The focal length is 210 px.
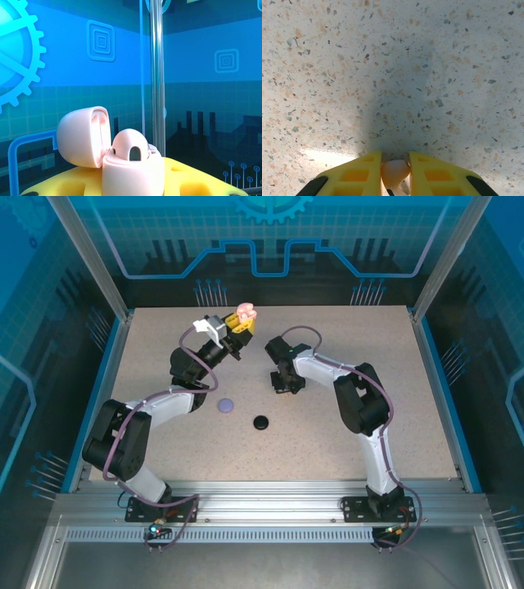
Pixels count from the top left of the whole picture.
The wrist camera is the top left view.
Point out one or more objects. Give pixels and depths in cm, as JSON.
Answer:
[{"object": "blue back wall", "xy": [226, 100], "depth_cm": 69.4}, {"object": "vertical metal post", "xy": [156, 47], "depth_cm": 81.4}, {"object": "pink charging case", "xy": [132, 188], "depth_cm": 5.8}]

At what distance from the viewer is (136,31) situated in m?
0.757

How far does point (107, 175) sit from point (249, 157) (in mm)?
732

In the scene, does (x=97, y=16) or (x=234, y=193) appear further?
(x=97, y=16)

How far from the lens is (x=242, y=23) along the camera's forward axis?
64.3cm

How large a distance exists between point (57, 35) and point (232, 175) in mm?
693

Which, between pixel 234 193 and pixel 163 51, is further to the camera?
pixel 163 51

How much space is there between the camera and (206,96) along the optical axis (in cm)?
73.4

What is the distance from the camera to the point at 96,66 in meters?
0.615

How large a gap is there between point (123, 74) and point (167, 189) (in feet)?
2.143

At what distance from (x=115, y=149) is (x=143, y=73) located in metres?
0.734

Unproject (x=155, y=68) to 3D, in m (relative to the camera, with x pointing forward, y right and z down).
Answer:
(0.821, 0.096, -0.118)

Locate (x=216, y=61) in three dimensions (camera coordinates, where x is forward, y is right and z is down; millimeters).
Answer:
(702, 291, -123)

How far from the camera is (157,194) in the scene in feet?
0.197

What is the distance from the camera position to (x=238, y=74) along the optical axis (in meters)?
0.665

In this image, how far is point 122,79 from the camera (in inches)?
27.62

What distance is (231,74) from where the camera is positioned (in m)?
0.678

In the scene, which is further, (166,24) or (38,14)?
(166,24)
